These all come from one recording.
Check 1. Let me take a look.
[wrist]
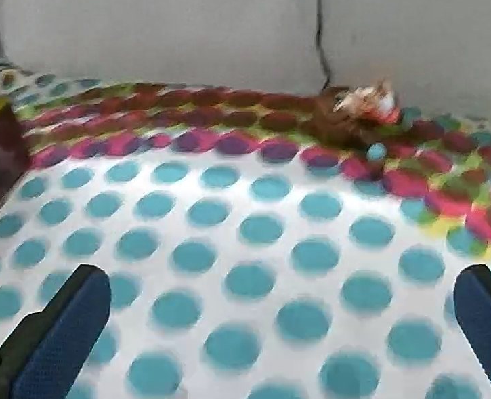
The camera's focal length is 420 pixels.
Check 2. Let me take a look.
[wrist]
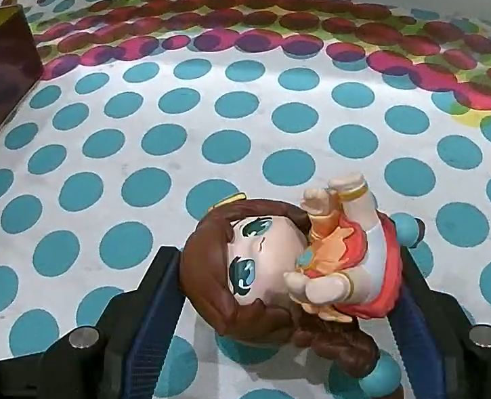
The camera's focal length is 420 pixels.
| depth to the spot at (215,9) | 0.306 m |
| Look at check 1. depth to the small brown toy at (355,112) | 0.254 m |
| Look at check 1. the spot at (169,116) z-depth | 0.330 m |
